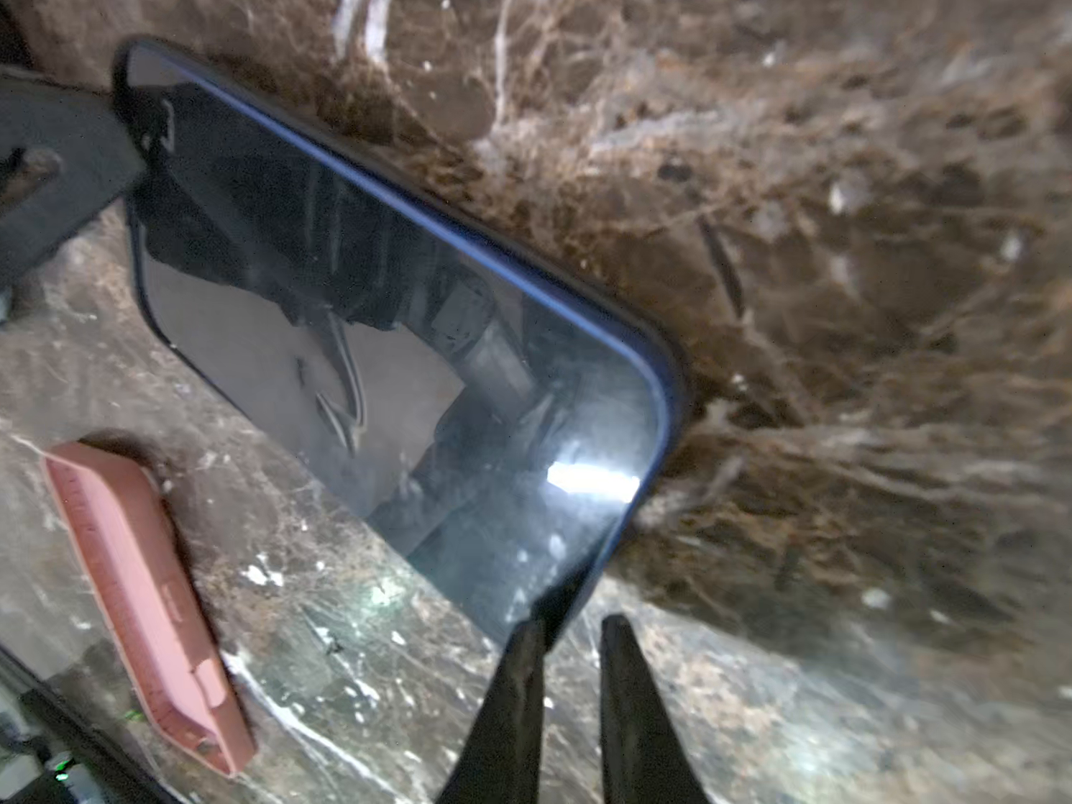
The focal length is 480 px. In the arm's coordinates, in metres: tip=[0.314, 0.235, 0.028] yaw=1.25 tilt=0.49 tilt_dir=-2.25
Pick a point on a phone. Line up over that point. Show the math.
Phone: pixel (461, 385)
Where the gripper would land: (599, 591)
Error right in the image ≈ -0.022 m
Error up in the image ≈ 0.047 m
Image right, in the arm's axes = (cos(yaw), sin(yaw)) = (cos(1.25), sin(1.25)) = (0.315, 0.949)
Image up, in the arm's axes = (-sin(yaw), cos(yaw)) = (-0.949, 0.315)
Move = error right × image right + error up × image up = -0.022 × (0.315, 0.949) + 0.047 × (-0.949, 0.315) = (-0.052, -0.006) m
New position = tip + move = (0.314, 0.235) + (-0.052, -0.006) = (0.262, 0.229) m
Length of the move = √((-0.052)² + (-0.006)²) = 0.052 m
Already lined up (within 0.02 m)? 0.052 ≥ 0.02, so no
